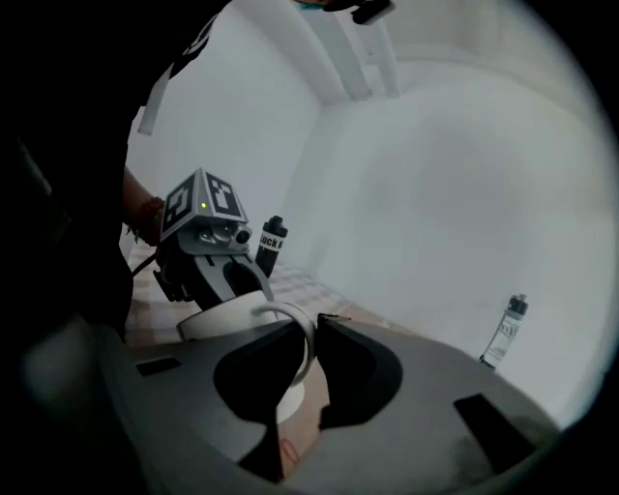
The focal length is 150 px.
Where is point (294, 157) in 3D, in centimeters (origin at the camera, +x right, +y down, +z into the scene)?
(-9.4, -51.9, 79.2)

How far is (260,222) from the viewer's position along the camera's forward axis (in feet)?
2.557

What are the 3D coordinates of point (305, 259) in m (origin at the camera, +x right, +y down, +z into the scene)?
(-0.025, 0.076, 0.703)

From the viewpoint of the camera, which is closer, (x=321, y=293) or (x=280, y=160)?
(x=321, y=293)

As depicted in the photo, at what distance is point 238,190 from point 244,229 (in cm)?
58.0

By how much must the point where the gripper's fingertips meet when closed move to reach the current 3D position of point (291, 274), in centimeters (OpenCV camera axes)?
(-7.3, 7.6, 50.5)

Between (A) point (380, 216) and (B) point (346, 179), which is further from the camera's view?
(B) point (346, 179)

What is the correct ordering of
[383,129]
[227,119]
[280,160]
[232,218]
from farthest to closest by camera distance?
[280,160]
[383,129]
[227,119]
[232,218]

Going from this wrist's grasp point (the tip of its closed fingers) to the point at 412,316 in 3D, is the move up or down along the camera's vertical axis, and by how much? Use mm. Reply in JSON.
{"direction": "down", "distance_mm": 208}

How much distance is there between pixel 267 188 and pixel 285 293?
1.866 ft

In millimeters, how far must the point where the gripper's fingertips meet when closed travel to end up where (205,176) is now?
164

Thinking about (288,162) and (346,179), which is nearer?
(346,179)

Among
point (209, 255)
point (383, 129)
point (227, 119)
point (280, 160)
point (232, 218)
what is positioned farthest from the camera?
point (280, 160)

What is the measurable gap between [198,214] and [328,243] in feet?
1.871

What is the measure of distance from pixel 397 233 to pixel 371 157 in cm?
37.3

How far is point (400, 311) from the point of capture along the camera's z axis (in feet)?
1.487

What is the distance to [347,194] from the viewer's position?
62.9 cm

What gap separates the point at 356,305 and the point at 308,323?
49.3 centimetres

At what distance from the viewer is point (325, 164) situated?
28.10 inches

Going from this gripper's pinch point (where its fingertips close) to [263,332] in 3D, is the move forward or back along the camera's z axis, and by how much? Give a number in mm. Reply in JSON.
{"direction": "back", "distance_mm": 29}

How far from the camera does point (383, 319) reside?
45.9 cm

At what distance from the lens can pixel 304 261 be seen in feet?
2.314

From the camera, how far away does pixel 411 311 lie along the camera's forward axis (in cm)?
43.3

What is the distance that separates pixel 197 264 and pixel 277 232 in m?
0.364

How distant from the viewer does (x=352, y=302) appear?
544mm

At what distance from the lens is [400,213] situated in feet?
1.641

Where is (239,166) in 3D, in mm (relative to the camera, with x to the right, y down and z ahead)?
(-329, -359, 592)
